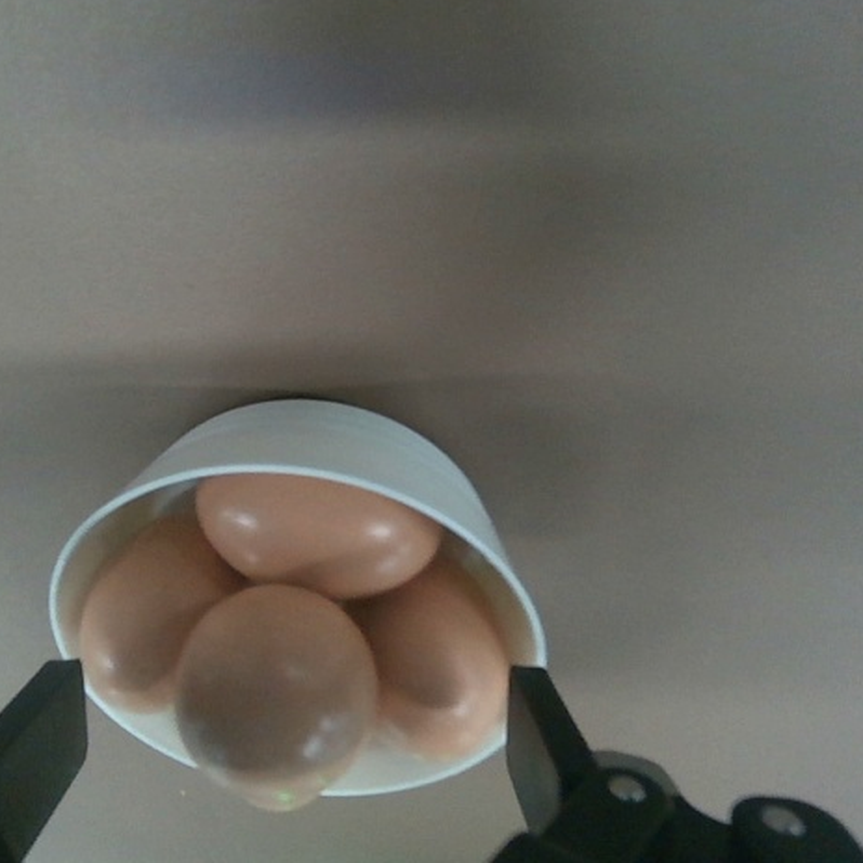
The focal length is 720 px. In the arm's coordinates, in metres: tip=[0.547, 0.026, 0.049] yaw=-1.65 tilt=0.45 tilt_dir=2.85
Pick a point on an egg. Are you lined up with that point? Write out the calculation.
Egg: pixel (276, 692)
Spot straight below the gripper: (303, 681)
Offset right in the picture ≈ -0.002 m
Offset up in the picture ≈ 0.017 m
Picture right, in the arm's axes = (cos(yaw), sin(yaw)) = (cos(-1.65), sin(-1.65)) = (-0.079, -0.997)
Picture up, in the arm's axes = (-sin(yaw), cos(yaw)) = (0.997, -0.079)
Move = offset right × picture right + offset up × picture up = -0.002 × (-0.079, -0.997) + 0.017 × (0.997, -0.079) = (0.017, 0.001) m
New position = tip + move = (0.547, 0.026) + (0.017, 0.001) = (0.564, 0.027) m
Distance to move = √(0.017² + 0.001²) = 0.017 m
Lined up (within 0.02 m)? 0.017 < 0.02, so yes
